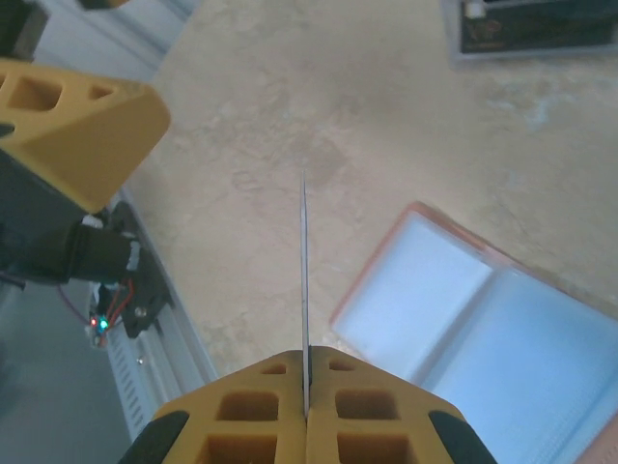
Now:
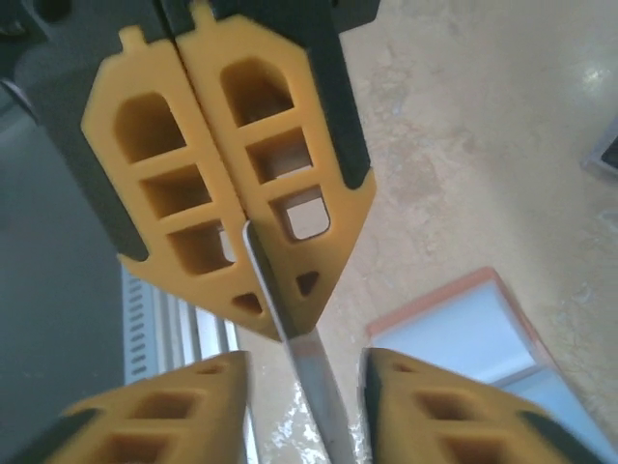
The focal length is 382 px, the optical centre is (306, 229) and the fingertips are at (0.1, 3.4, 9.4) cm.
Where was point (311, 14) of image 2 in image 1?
out of view
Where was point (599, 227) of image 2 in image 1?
[493, 111]
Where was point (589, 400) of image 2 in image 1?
[561, 279]
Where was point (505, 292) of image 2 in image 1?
[435, 217]
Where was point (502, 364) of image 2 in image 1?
[463, 288]
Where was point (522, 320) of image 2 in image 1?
[463, 235]
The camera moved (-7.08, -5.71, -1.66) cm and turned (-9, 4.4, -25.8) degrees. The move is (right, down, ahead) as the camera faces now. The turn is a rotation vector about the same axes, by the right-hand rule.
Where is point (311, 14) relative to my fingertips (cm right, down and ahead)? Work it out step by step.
Same point in image 1: out of view, so can't triangulate
Estimated depth ~ 6.0 cm
Right of the camera = (x - centre x) * depth / focal length = (311 - 306) * 6.0 / 382 = 0.1 cm
Down from the camera = (y - centre y) * depth / focal length = (14 - 229) * 6.0 / 382 = -3.4 cm
From the fingertips = (right, down, depth) - fingertips = (0.1, -3.4, 6.0) - (0.1, 3.4, 9.4) = (0.0, -6.8, -3.4) cm
Between the fingers? no
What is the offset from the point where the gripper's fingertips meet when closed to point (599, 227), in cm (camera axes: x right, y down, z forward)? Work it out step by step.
Same point in image 1: (493, 111)
Lens distortion: small
With the camera's turn undone = (493, 111) rotated by (9, -4.4, 25.8) degrees = (511, 140)
Shift in x = 511 - 599 = -88 px
Pixels from centre = 511 - 306 = 205 px
Depth = (focal length * move right - pixels from centre * move ahead) / shift = (382 * (-7.08) - 205 * (-1.66)) / (-88) = (-2704.56 - (-340.3)) / (-88) = -2364.26 / (-88) = 26.9 cm
Right of the camera ~ 20.9 cm
Down from the camera ~ -0.1 cm
From the fingertips = (right, down, depth) - fingertips = (20.9, -0.1, 26.9) - (0.1, 3.4, 9.4) = (20.8, -3.5, 17.5) cm
Between the fingers? no
